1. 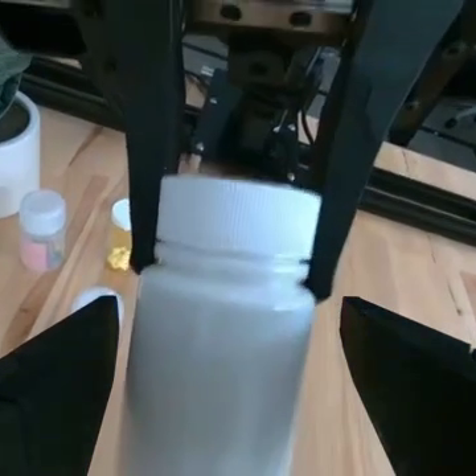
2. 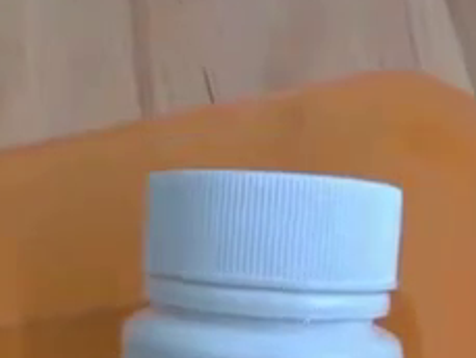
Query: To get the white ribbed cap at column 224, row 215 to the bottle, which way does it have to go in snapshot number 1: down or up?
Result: down
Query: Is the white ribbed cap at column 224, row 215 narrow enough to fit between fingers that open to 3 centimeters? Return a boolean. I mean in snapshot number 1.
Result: True
